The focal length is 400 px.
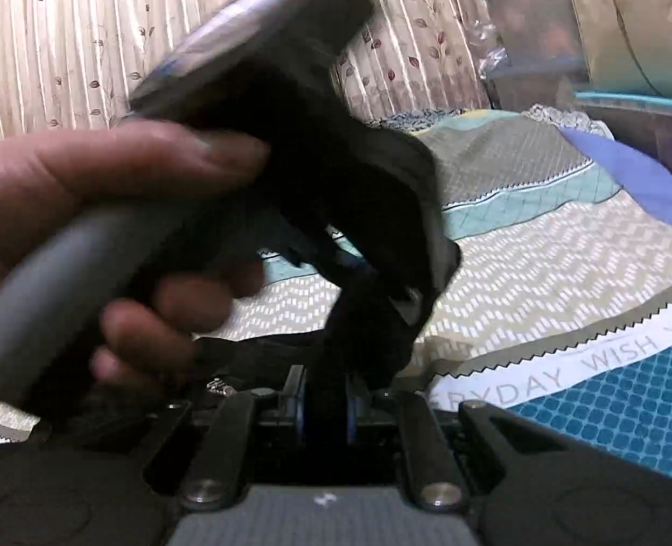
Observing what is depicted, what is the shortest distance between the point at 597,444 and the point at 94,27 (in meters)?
1.762

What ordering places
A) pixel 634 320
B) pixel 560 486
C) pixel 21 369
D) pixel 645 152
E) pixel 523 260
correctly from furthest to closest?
pixel 645 152 > pixel 523 260 > pixel 634 320 > pixel 21 369 > pixel 560 486

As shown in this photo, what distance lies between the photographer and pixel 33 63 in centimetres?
114.9

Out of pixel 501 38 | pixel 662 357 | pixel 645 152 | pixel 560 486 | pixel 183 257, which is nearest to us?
pixel 560 486

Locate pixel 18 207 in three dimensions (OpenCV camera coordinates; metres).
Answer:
(-0.090, -0.020, 0.088)

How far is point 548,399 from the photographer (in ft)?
0.736

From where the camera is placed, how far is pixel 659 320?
240 mm

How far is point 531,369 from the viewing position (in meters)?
0.255

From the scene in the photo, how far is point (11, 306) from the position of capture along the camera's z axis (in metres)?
0.079

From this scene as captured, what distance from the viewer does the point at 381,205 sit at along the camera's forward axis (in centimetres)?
11.6

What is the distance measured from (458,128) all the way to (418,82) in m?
0.670

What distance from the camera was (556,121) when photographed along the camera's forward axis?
650 millimetres

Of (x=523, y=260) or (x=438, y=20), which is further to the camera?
(x=438, y=20)

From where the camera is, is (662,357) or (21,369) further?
(662,357)

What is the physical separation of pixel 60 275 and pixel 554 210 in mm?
572

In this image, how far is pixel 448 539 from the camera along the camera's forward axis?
0.046m

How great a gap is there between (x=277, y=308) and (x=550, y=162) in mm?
481

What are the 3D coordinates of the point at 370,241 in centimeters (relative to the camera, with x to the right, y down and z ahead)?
(1.1, -1.0, 12.9)

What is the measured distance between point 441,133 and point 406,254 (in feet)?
2.176

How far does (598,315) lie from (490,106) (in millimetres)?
1161

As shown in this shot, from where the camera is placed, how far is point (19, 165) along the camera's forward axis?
8.6cm

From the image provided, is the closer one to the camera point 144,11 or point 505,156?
point 505,156

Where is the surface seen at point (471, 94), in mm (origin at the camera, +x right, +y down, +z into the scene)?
(468, -615, 1243)
